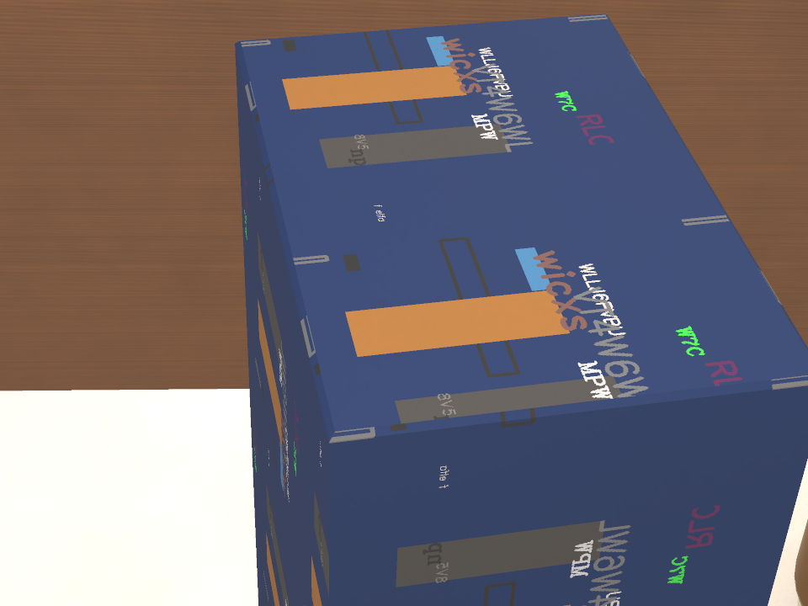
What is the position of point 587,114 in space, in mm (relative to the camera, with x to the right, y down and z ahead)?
(27, -28, 232)

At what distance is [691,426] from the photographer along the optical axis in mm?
190

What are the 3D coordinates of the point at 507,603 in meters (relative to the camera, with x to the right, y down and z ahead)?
(0.013, 0.039, 0.204)

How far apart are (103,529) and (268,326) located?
0.590 feet

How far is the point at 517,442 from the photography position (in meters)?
0.185

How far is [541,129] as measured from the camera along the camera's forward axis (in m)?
0.229

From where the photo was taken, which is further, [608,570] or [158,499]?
[158,499]

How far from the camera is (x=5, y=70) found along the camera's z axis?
2.460 feet

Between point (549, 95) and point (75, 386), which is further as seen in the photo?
point (75, 386)

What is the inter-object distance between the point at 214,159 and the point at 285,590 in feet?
1.793

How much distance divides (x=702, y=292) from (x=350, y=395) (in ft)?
0.160

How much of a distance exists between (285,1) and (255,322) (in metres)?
0.492

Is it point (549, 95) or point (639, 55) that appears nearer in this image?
point (549, 95)

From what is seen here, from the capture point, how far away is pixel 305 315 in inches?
7.69

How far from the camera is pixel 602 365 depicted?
0.190 metres

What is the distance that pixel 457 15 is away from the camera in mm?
742

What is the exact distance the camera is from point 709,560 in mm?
207

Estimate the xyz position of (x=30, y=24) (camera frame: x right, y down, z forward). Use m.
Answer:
(-0.173, -0.129, 0.735)

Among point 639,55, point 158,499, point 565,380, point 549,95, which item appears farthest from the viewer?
point 639,55

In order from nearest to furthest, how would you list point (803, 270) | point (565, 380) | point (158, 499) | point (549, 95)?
point (565, 380)
point (549, 95)
point (158, 499)
point (803, 270)

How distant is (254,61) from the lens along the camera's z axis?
241 millimetres

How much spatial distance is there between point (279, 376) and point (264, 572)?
0.083m

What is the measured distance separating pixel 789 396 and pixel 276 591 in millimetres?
119
